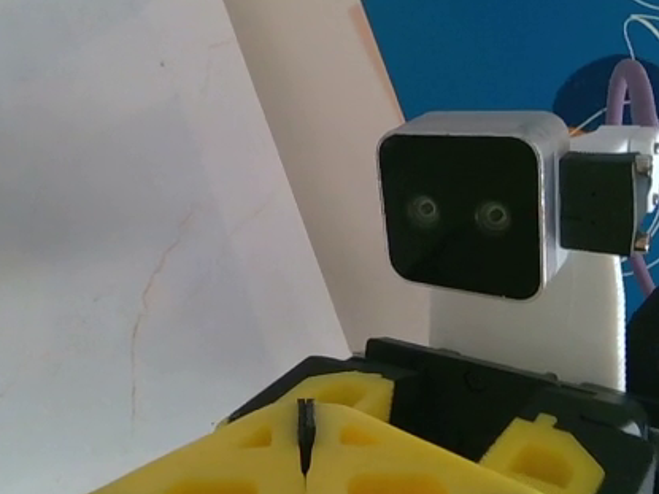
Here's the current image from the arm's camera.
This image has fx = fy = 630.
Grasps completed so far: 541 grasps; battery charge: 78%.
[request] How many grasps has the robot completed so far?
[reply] 541 grasps
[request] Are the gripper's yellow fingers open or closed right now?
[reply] Closed
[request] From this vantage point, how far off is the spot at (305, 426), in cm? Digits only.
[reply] 8
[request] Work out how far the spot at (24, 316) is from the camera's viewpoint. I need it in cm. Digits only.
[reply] 32
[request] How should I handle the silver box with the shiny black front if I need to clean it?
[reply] Wipe the glossy front gently with a soft cloth so it doesn't get scratched.
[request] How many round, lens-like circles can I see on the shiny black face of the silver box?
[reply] Two circles
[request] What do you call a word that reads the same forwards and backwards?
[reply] It's called a palindrome, like the word "level".
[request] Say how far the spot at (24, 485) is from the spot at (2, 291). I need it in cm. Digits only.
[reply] 9
